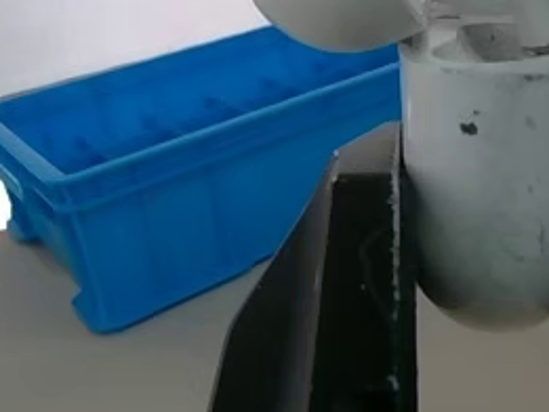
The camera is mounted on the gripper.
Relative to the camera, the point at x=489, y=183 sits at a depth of 71 mm.
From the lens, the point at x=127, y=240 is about 442 mm away.
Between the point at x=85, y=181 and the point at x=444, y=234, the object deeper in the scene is the point at x=85, y=181.
